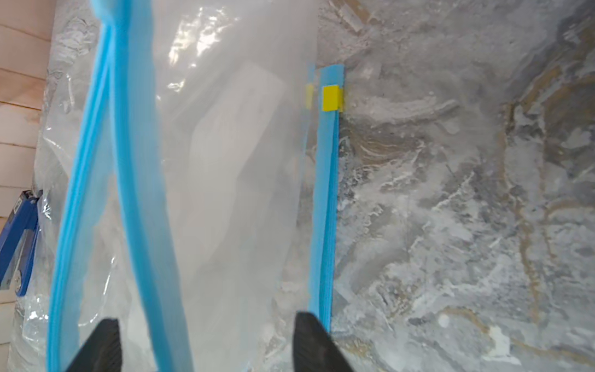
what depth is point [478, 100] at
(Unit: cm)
Approx. 18.8 centimetres.

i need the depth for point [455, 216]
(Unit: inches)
Approx. 7.6 inches.

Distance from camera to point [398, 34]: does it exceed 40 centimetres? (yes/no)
No.

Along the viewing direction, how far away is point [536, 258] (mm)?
Approx. 178 millimetres.

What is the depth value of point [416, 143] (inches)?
Approx. 7.9 inches.

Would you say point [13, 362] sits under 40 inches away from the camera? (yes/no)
Yes.

